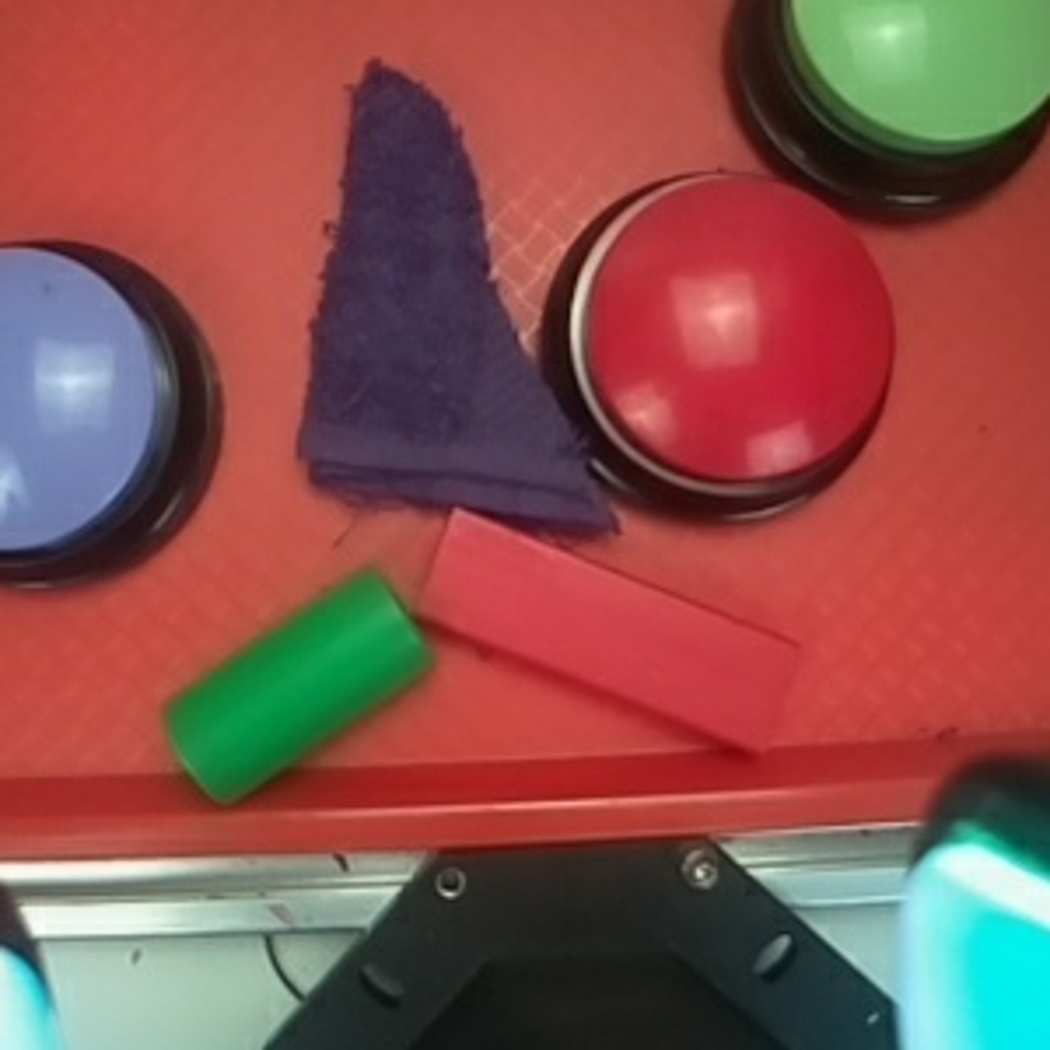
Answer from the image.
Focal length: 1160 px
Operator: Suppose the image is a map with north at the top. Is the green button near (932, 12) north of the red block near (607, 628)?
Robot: Yes
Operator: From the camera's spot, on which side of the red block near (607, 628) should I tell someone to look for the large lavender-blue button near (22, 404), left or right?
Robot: Left
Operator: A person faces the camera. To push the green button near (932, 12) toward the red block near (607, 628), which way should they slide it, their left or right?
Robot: Right
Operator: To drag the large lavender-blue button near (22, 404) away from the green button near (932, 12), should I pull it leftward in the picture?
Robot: Yes
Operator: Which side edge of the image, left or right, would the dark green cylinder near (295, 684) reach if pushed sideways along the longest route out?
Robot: Right
